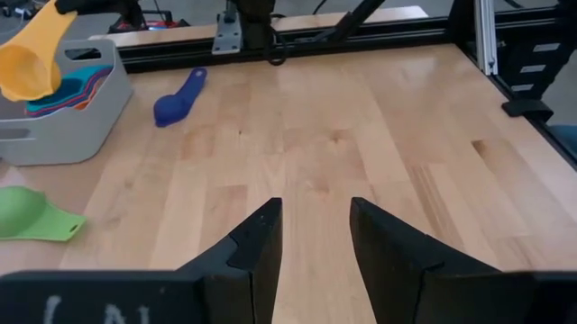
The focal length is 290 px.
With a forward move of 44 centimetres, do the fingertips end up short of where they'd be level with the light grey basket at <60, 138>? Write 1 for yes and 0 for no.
0
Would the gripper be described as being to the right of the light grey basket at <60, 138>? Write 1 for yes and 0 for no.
1
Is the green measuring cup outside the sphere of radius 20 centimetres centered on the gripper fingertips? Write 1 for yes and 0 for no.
1
